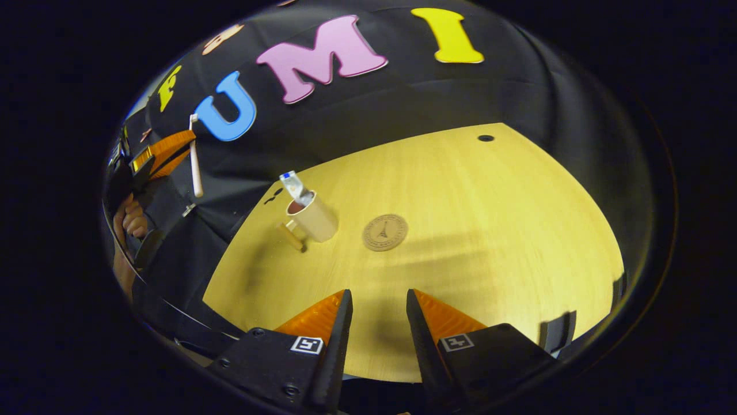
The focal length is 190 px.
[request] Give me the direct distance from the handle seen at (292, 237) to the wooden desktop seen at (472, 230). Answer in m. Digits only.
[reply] 0.362
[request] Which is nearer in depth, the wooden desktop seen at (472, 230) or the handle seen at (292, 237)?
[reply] wooden desktop
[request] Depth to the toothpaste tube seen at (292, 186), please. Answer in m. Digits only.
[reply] 0.356
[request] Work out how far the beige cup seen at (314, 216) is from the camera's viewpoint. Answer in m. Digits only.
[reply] 0.362
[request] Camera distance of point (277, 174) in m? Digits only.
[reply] 0.794
